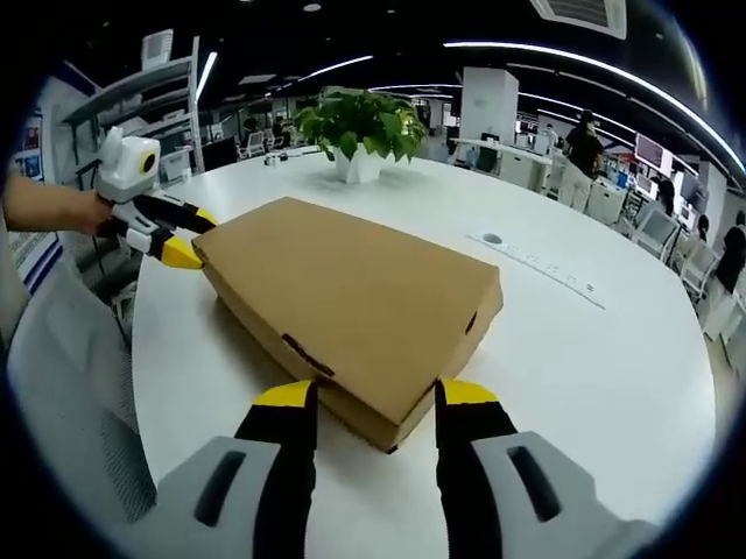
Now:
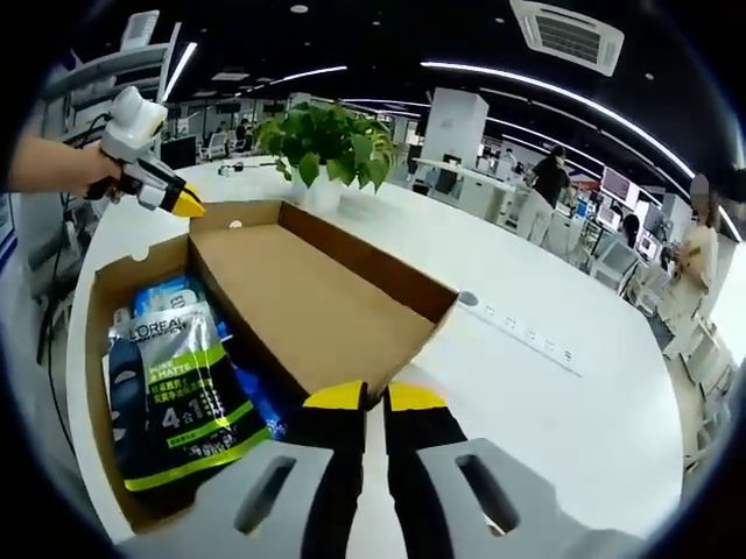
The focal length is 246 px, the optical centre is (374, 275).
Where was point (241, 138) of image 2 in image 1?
[279, 135]
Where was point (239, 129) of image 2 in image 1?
[275, 127]
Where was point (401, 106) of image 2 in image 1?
[434, 89]
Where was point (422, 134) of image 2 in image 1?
[458, 115]
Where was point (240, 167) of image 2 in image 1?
[285, 157]
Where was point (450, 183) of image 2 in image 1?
[491, 161]
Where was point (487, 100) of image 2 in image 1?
[516, 75]
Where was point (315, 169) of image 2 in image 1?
[353, 146]
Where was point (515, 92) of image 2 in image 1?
[541, 65]
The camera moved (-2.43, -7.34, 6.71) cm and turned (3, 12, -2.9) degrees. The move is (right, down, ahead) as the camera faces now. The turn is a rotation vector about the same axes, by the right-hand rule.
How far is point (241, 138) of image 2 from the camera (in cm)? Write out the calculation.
Same point in image 1: (279, 135)
Lens distortion: too large to triangulate
Estimated depth ≈ 434.4 cm
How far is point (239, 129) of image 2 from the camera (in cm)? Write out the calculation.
Same point in image 1: (275, 127)
Lens distortion: too large to triangulate
Estimated depth ≈ 438.3 cm
